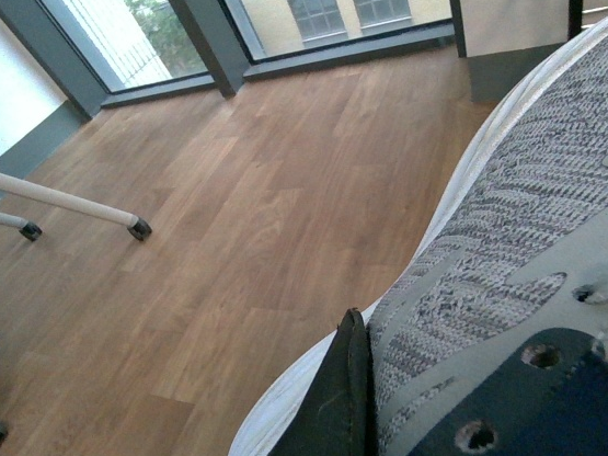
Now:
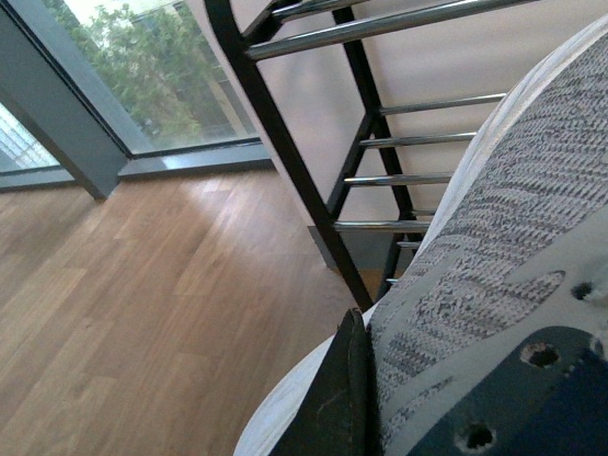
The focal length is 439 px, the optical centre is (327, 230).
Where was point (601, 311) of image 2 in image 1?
on the gripper
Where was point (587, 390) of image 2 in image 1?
on the gripper
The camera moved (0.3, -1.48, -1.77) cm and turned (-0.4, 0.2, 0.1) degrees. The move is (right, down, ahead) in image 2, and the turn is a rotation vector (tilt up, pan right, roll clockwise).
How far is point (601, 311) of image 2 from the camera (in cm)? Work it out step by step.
In image 1: it moves with the camera, so can't triangulate
Estimated depth ≈ 7.2 cm
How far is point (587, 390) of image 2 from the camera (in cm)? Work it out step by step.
In image 1: it moves with the camera, so can't triangulate
Estimated depth ≈ 6.0 cm
